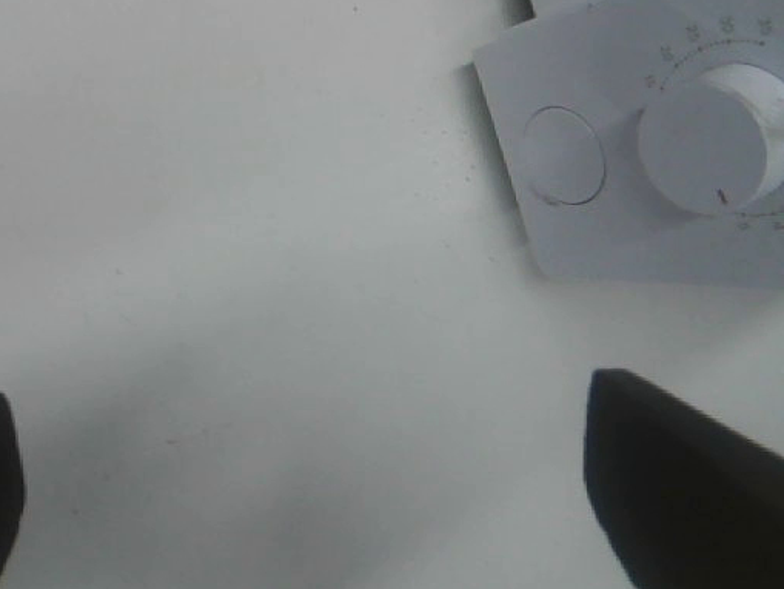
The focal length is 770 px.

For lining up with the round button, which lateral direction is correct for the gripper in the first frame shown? right
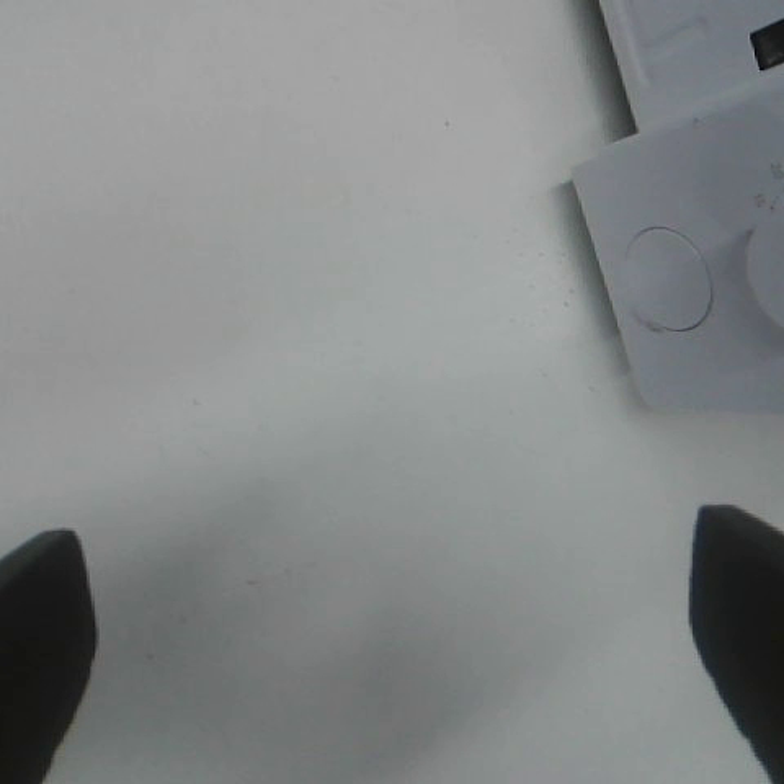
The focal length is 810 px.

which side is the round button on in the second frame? right
